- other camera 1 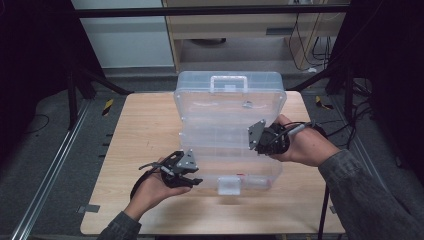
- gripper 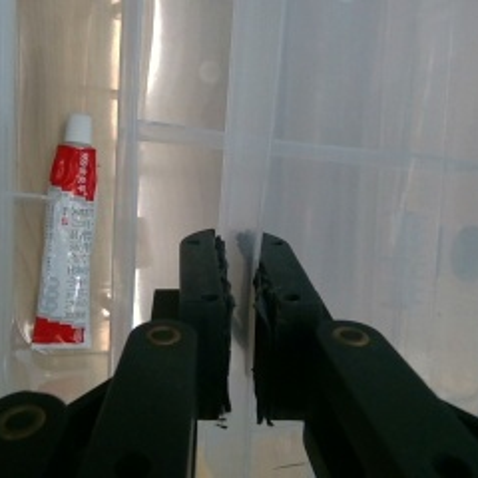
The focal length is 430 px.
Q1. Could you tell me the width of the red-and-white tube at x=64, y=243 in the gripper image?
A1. 2.7 cm.

